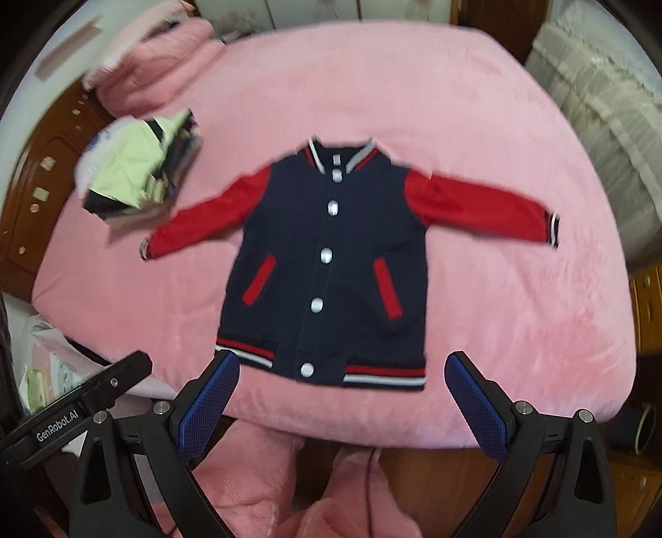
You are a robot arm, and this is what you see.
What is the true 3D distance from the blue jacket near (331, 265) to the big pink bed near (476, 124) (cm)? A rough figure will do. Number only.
60
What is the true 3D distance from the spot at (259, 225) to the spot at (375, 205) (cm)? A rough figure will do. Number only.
23
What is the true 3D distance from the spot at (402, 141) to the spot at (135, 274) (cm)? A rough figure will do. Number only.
76
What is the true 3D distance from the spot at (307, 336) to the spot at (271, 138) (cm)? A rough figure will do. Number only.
53
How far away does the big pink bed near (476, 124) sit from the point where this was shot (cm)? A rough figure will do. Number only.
54
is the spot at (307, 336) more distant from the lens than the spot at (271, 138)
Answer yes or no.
No.
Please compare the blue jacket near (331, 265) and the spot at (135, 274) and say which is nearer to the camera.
blue jacket near (331, 265)
